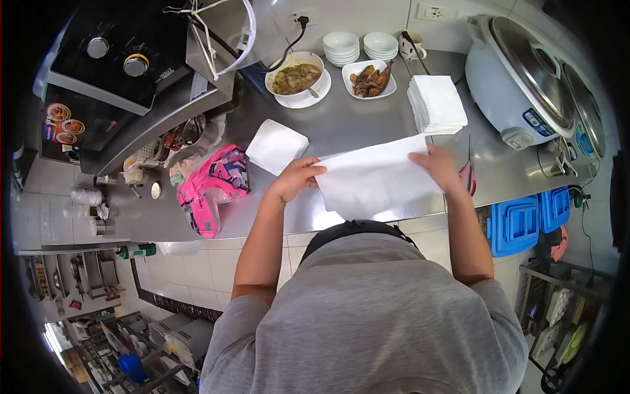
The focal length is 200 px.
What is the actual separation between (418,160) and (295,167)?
0.864ft

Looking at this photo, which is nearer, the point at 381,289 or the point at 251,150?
the point at 381,289

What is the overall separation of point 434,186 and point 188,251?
56.79 inches

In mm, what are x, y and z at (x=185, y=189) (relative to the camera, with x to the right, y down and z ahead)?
(-437, -42, 560)

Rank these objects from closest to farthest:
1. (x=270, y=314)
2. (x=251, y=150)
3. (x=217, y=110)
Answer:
(x=270, y=314) → (x=251, y=150) → (x=217, y=110)

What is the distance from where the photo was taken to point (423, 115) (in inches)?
17.83

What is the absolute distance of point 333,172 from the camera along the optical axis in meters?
0.414

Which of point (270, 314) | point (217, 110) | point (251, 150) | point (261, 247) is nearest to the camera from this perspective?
point (270, 314)

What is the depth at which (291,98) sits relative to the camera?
1.745 feet

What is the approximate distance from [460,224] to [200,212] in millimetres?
658

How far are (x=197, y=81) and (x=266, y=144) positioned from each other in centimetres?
34.6

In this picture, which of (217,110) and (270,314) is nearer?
(270,314)

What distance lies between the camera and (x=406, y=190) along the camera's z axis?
1.121 feet

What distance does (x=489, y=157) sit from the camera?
0.471 m

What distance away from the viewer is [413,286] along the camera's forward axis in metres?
0.199

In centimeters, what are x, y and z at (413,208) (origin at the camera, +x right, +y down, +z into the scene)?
(27.0, 1.8, 52.3)

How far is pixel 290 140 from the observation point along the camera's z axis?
1.773ft

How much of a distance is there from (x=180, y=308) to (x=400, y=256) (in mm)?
2476

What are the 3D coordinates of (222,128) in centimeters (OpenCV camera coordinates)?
(-35.0, -27.0, 64.2)

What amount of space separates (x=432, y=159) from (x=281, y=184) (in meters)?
0.312

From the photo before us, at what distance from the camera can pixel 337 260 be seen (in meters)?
0.324

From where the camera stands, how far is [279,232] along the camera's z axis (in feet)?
1.369
